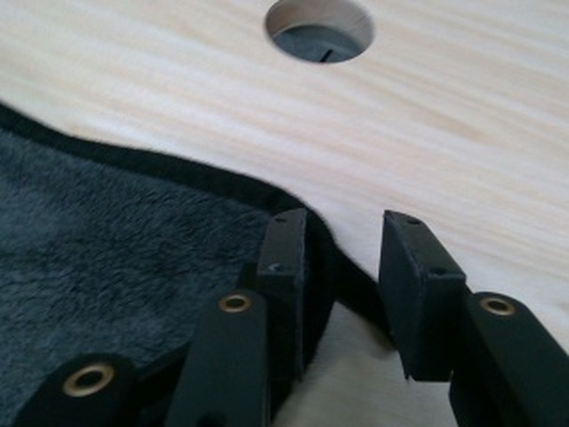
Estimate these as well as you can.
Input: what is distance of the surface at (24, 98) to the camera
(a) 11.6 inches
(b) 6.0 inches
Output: (b) 6.0 inches
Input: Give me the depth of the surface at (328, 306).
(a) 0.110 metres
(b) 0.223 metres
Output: (a) 0.110 metres
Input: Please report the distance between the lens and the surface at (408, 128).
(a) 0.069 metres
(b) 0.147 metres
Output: (b) 0.147 metres
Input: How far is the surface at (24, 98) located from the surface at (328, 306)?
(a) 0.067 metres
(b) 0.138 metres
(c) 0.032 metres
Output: (b) 0.138 metres
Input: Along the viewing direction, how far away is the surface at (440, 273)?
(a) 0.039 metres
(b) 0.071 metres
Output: (b) 0.071 metres
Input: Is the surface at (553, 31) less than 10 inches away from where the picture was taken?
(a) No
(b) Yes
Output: (b) Yes
